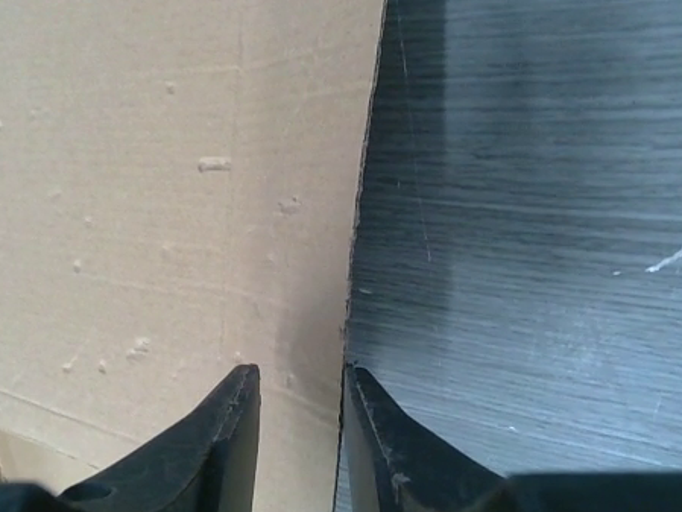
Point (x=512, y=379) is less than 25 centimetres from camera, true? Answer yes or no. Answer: yes
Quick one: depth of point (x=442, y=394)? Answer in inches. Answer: 7.9 inches, roughly.
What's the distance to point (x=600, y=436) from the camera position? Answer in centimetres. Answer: Point (x=600, y=436) sits about 17.8 centimetres away.
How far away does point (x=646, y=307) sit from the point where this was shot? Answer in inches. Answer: Looks like 6.3 inches.
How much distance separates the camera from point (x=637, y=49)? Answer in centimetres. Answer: The depth is 14.5 centimetres.
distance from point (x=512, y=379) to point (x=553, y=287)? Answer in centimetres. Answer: ~3.3 centimetres
